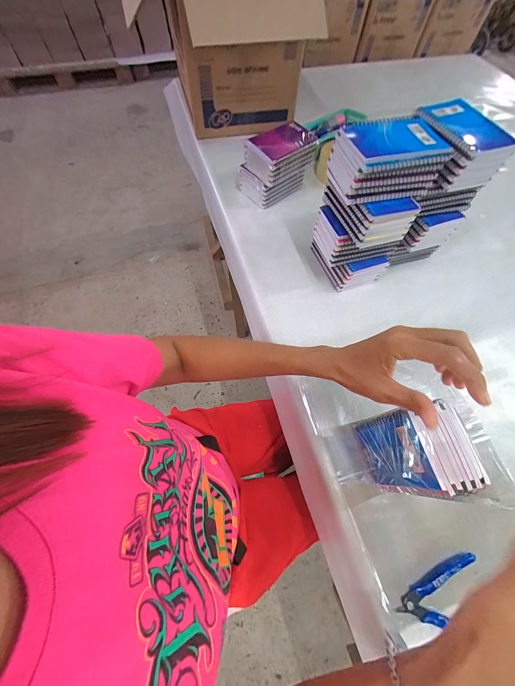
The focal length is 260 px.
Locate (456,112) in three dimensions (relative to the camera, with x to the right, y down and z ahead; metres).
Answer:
(0.294, -0.340, 0.383)

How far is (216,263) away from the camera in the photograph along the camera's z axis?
4.051 ft

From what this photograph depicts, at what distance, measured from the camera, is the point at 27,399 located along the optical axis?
0.566 ft

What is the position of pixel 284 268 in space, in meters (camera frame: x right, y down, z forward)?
(0.054, -0.150, 0.527)

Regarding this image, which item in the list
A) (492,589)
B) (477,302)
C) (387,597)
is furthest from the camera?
(477,302)

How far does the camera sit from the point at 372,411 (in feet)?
1.306

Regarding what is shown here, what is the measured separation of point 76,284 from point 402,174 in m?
1.524

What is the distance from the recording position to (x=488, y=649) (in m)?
0.165

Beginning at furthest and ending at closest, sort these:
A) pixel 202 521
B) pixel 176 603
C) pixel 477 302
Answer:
pixel 477 302, pixel 202 521, pixel 176 603

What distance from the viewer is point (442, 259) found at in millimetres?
550

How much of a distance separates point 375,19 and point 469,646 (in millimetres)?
1419

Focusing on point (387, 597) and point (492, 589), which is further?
point (387, 597)

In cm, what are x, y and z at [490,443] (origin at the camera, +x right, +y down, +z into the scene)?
(36.5, 15.7, 40.7)

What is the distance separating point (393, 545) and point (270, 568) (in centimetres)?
24.2

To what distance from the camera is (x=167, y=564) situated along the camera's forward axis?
0.700 ft

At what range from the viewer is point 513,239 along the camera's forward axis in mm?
581

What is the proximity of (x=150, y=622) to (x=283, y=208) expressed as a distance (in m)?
0.655

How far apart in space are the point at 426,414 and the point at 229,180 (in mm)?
625

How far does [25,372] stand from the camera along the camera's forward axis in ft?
0.579

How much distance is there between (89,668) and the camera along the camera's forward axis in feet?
0.456

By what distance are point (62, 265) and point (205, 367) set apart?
143.3cm

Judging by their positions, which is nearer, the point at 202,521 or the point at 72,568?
the point at 72,568

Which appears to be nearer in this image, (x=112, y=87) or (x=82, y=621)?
(x=82, y=621)
